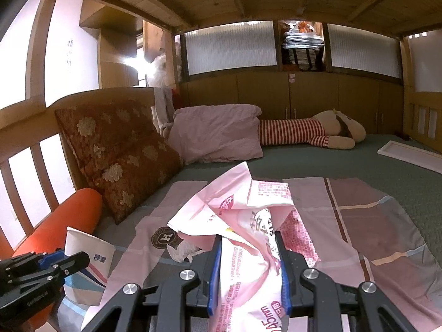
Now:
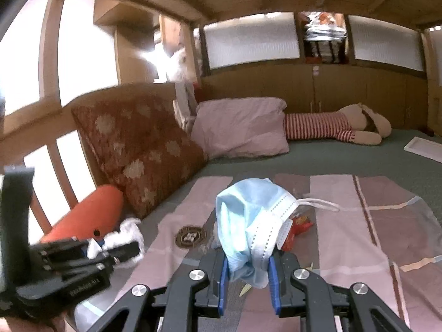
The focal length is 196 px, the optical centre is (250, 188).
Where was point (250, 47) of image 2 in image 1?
[229, 54]
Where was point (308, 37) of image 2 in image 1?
[286, 45]
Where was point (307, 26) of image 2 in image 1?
[286, 34]
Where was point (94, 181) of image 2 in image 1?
[74, 184]
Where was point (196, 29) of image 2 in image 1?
[178, 35]
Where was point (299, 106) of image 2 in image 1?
[274, 112]
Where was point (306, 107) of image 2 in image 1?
[281, 114]
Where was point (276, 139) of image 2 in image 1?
[250, 145]
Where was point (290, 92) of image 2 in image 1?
[266, 99]
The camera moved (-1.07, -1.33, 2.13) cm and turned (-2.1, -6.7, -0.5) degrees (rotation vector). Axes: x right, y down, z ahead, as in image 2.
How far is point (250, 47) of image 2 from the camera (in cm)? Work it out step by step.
In image 1: (229, 54)
Lens distortion: too large to triangulate
Depth: about 116.9 cm
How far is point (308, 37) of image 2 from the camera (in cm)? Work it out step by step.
In image 1: (286, 45)
Lens distortion: too large to triangulate
Depth: about 115.1 cm
